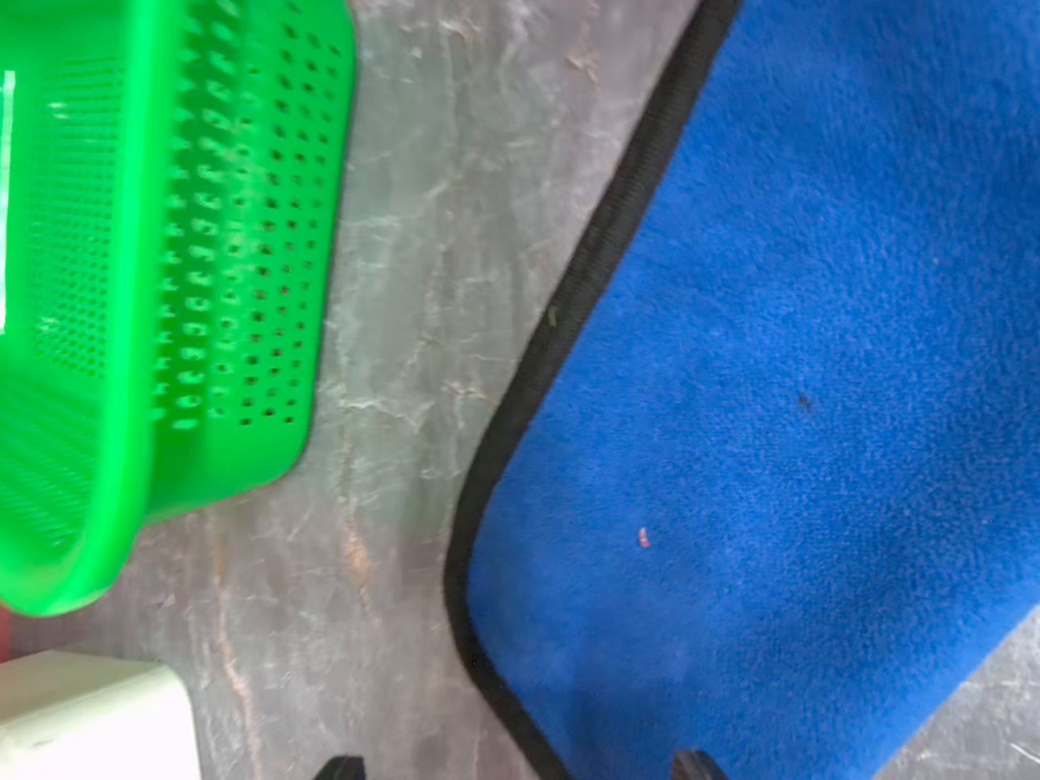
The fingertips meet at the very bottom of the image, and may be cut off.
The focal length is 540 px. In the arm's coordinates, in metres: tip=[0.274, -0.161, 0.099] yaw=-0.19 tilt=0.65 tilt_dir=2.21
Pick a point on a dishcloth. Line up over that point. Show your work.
Dishcloth: at (881, 367)
Spot straight below the gripper: (655, 629)
Offset right in the picture ≈ 0.058 m
Offset up in the picture ≈ 0.072 m
Picture right, in the arm's axes = (cos(yaw), sin(yaw)) = (cos(-0.19), sin(-0.19)) = (0.982, -0.189)
Picture up, in the arm's axes = (-sin(yaw), cos(yaw)) = (0.189, 0.982)
Move = offset right · picture right + offset up · picture up = 0.058 · (0.982, -0.189) + 0.072 · (0.189, 0.982) = (0.071, 0.060) m
New position = tip + move = (0.274, -0.161) + (0.071, 0.060) = (0.345, -0.101) m
Distance to move = √(0.071² + 0.060²) = 0.093 m
Lined up already (within 0.02 m)? 0.093 ≥ 0.02, so no
